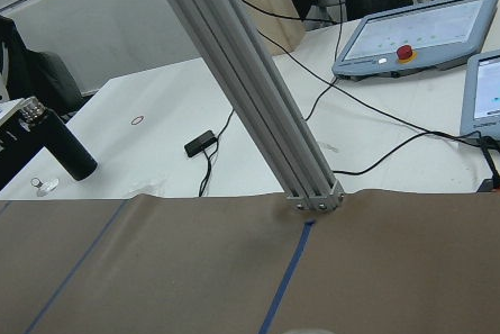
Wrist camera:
Check whether the black bottle at x=45, y=124 measures more than 0.1 feet from side to side. Return a boolean.
true
